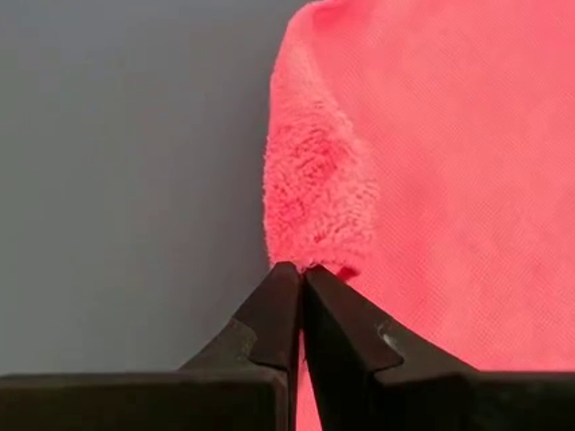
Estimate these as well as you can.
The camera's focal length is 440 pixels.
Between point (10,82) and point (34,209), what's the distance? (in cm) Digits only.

6.1

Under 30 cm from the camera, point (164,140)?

Yes

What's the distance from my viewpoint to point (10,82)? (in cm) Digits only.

18.9

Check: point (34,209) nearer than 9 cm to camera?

No

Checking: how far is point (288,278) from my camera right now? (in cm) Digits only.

9.5

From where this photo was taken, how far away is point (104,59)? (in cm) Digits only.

20.1

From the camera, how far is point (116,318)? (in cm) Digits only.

18.0

